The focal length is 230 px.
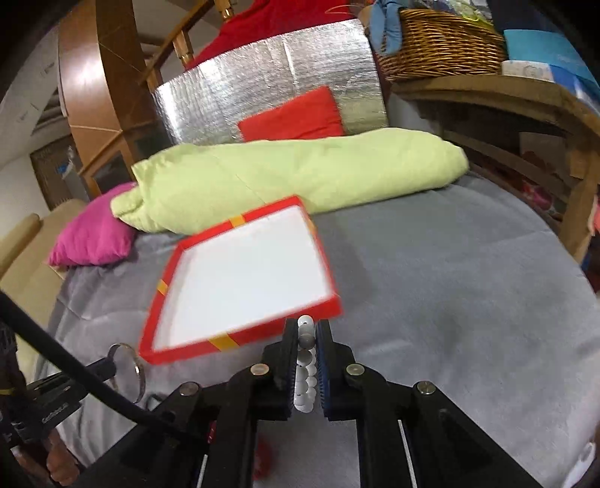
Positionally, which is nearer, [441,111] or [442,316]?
[442,316]

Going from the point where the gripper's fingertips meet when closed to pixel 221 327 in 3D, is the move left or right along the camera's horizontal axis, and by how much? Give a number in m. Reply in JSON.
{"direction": "left", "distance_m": 0.101}

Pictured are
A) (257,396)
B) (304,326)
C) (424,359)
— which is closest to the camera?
(257,396)

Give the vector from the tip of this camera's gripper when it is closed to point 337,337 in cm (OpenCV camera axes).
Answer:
(3.1, 3.5, 8.6)

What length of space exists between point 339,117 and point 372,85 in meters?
0.214

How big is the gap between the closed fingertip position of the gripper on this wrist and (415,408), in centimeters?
8.2

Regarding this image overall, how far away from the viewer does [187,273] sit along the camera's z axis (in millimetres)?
381

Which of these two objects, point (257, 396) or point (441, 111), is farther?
point (441, 111)

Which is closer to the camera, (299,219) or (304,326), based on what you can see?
(304,326)

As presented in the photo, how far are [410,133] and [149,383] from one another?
0.602 metres

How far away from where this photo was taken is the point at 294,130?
78.9cm

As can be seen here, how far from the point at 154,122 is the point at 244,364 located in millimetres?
1195

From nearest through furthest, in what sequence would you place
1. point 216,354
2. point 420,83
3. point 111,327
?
point 216,354 < point 111,327 < point 420,83

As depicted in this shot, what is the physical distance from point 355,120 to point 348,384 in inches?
39.08

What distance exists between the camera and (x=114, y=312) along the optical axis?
367mm

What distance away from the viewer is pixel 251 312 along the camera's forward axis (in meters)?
0.266

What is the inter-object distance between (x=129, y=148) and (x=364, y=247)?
1038 millimetres

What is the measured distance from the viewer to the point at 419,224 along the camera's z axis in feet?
1.054

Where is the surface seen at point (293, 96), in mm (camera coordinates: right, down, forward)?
(-44, -699, 771)

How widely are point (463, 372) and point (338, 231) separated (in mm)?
270

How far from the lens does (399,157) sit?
357mm

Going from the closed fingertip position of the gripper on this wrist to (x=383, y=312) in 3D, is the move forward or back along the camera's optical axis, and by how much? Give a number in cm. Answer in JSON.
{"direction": "forward", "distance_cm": 9.4}

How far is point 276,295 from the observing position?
0.276m

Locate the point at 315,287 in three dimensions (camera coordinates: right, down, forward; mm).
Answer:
(14, 27, 269)

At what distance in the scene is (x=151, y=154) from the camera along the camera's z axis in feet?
2.696

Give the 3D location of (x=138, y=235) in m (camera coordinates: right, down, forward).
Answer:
(-0.501, -0.089, 0.563)

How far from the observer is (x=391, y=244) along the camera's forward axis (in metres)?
0.303
